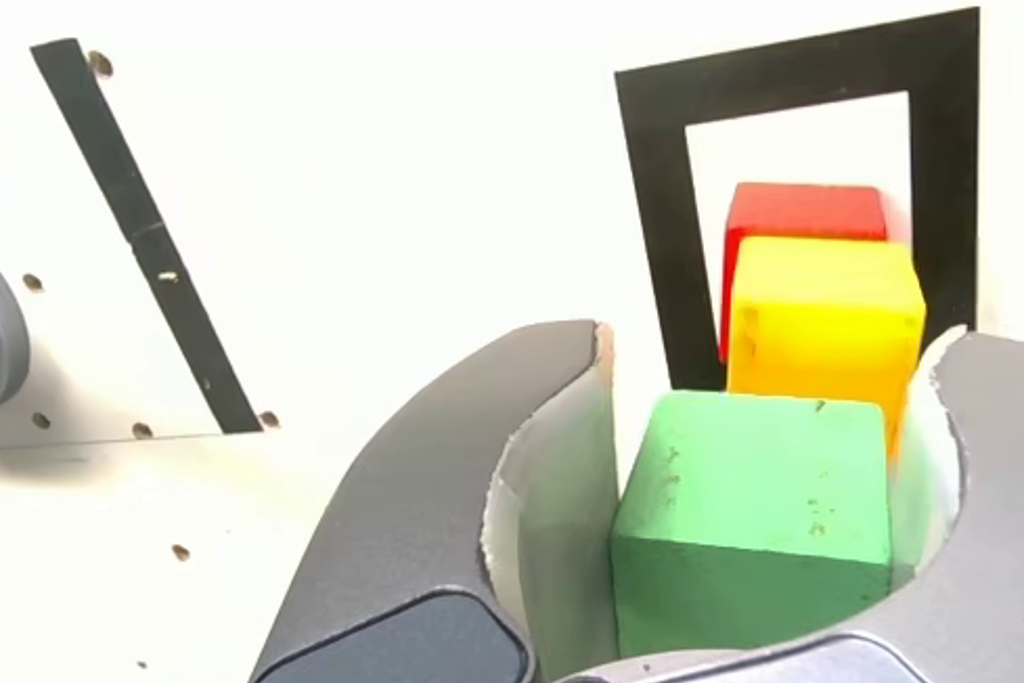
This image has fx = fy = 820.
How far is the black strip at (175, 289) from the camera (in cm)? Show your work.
Real size ≈ 14.9 cm
Endpoints: (52, 42), (246, 430)
Apparent size = sqrt((246 - 52)^2 + (430 - 42)^2) = 434 px
Depth = focal length * real size / apparent size = 820 * 14.9 / 434 = 28.2 cm
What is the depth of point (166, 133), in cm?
27.1
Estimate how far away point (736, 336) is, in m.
0.18
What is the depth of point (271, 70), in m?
0.25
